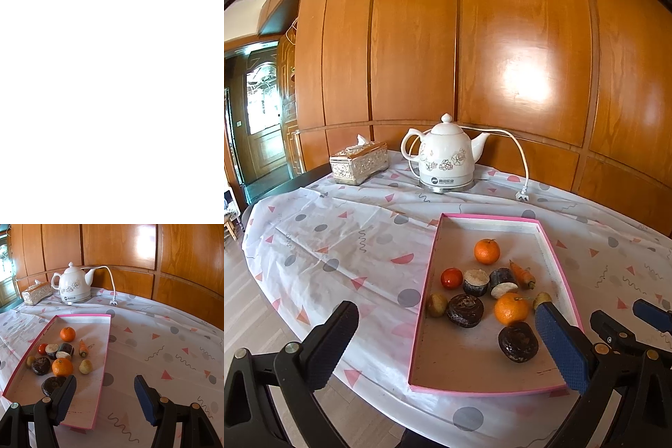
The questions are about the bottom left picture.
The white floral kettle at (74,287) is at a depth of 454 millimetres.
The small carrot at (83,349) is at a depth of 242 millimetres.
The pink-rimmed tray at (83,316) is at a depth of 354 millimetres.
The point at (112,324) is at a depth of 360 millimetres.
